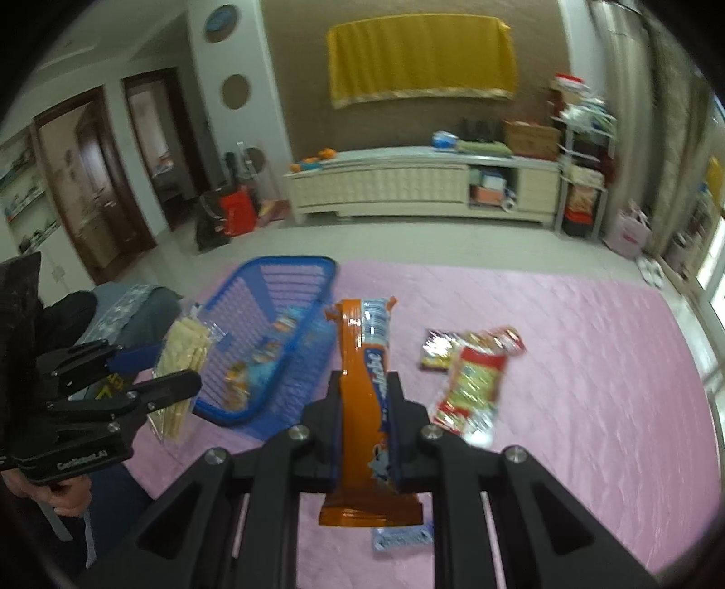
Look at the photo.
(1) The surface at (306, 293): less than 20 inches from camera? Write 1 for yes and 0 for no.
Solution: 1
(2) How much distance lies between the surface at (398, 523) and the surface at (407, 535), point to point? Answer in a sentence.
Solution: In the real scene, the surface at (398, 523) and the surface at (407, 535) are separated by 7.7 inches, point to point.
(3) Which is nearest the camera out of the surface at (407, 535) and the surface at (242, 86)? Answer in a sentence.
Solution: Between the surface at (407, 535) and the surface at (242, 86), the one that comes first in depth is the surface at (407, 535).
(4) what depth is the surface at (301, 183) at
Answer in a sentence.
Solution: The distance from the camera to the surface at (301, 183) is 61.0 inches.
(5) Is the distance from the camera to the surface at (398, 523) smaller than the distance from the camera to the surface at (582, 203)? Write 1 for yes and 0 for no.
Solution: 1
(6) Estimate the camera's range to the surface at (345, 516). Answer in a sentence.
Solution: From the look of it, the surface at (345, 516) is 2.9 inches from the camera.
